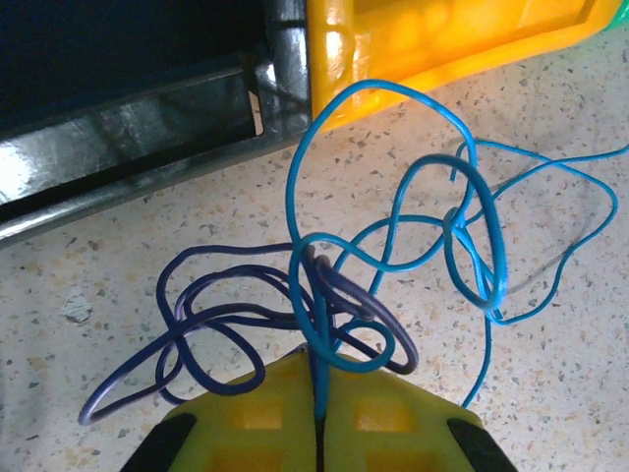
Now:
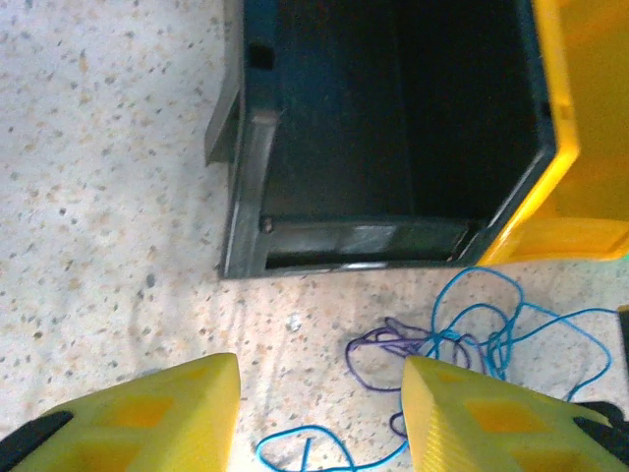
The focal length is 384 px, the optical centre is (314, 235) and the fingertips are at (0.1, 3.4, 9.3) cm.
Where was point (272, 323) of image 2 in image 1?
[42, 321]
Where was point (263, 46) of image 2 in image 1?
out of view
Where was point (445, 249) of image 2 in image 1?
[234, 119]
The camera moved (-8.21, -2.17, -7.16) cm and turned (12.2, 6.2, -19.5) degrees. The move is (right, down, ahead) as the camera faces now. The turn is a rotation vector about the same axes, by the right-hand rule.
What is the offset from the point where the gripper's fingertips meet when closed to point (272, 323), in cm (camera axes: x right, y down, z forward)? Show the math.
In image 1: (42, 321)
Lens distortion: small
Without the rotation = (42, 321) rotated by (-12.2, -6.2, 19.5) degrees = (-72, 302)
Parallax in x = -72 - 272 = -344 px
Pixels from centre = -72 - 314 = -386 px
Depth = (focal length · move right - pixels from centre · move ahead) / parallax = (384 · (-8.21) - (-386) · (-7.16)) / (-344) = (-3152.64 - 2763.76) / (-344) = -5916.4 / (-344) = 17.2 cm
Right of the camera = (x - centre x) · depth / focal length = (272 - 314) · 17.2 / 384 = -1.9 cm
Down from the camera = (y - centre y) · depth / focal length = (323 - 235) · 17.2 / 384 = 3.9 cm
From the fingertips = (right, down, depth) - fingertips = (-1.9, 3.9, 17.2) - (0.1, 3.4, 9.3) = (-2.0, 0.5, 7.9) cm
Between the fingers? no
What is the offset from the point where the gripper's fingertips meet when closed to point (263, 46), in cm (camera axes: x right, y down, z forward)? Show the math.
In image 1: out of view, so can't triangulate
Estimated depth ≈ 10.0 cm
Right of the camera = (x - centre x) · depth / focal length = (263 - 314) · 10.0 / 384 = -1.3 cm
Down from the camera = (y - centre y) · depth / focal length = (46 - 235) · 10.0 / 384 = -4.9 cm
From the fingertips = (right, down, depth) - fingertips = (-1.3, -4.9, 10.0) - (0.1, 3.4, 9.3) = (-1.4, -8.3, 0.7) cm
Between the fingers? no
